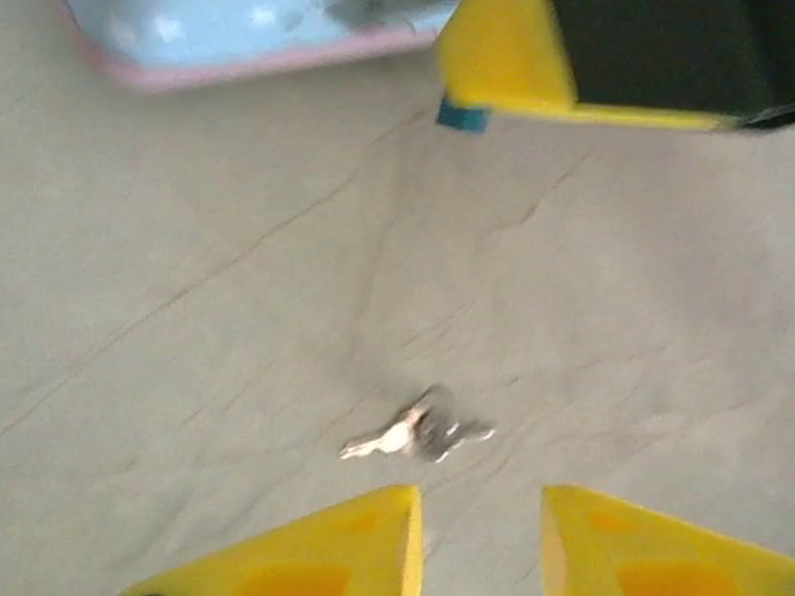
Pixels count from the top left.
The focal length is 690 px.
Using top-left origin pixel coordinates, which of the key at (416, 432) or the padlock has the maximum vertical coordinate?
The key
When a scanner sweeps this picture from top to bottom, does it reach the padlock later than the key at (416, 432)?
No
